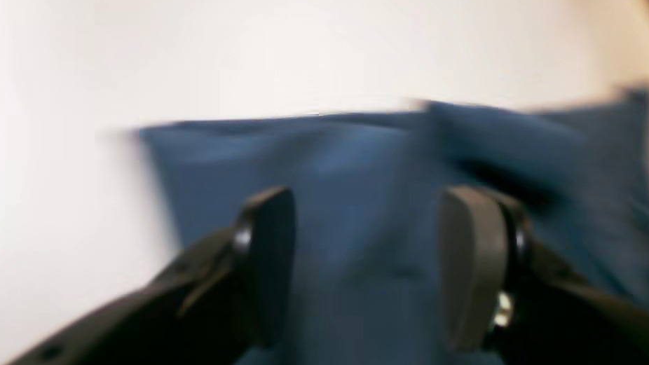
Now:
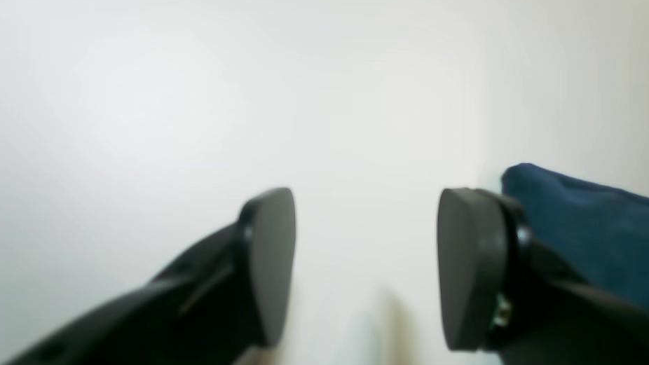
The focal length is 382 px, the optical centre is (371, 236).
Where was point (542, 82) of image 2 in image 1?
[220, 1]
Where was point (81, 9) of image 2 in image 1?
out of view
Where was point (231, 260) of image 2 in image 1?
on the gripper
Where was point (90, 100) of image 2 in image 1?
out of view
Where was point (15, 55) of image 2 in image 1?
out of view
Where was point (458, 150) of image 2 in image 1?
[88, 138]
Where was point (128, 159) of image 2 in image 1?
out of view
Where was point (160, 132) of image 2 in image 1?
out of view
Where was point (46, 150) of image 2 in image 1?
out of view
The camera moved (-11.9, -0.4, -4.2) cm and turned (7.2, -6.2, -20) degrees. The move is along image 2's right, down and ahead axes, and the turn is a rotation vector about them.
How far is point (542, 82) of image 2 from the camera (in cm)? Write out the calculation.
Same point in image 1: (220, 1)
Lens distortion: small
Corrected for the turn = (220, 1) rotated by (-7.2, 6.2, 20) degrees = (346, 40)
Shift in x = 346 - 542 = -196 px
Pixels from centre = 346 - 371 = -25 px
Depth = (focal length · move right - pixels from centre · move ahead) / shift = (382 · (-11.9) - (-25) · (-4.2)) / (-196) = (-4545.8 - 105) / (-196) = -4650.8 / (-196) = 23.7 cm
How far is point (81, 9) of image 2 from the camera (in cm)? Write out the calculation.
Same point in image 1: out of view, so can't triangulate
Estimated depth ≈ 13.1 cm
